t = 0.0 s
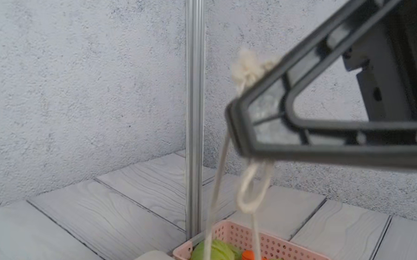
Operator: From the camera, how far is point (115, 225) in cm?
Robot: 61.9 cm
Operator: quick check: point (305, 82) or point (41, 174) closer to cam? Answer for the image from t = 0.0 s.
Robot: point (305, 82)
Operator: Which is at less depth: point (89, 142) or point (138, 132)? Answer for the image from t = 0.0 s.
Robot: point (89, 142)
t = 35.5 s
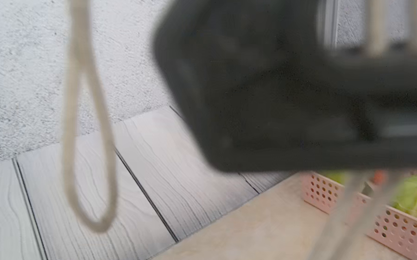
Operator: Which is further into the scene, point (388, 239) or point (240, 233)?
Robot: point (240, 233)
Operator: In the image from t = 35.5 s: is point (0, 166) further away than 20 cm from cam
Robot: yes
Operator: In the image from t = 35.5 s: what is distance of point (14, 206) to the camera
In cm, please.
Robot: 42.7 cm
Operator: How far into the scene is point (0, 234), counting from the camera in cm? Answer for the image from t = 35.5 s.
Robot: 41.5 cm
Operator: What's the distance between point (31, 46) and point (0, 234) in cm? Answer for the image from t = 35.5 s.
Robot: 23.7 cm
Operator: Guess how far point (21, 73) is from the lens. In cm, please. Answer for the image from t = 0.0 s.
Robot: 48.6 cm
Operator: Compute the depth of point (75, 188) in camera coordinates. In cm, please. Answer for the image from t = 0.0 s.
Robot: 55.9 cm
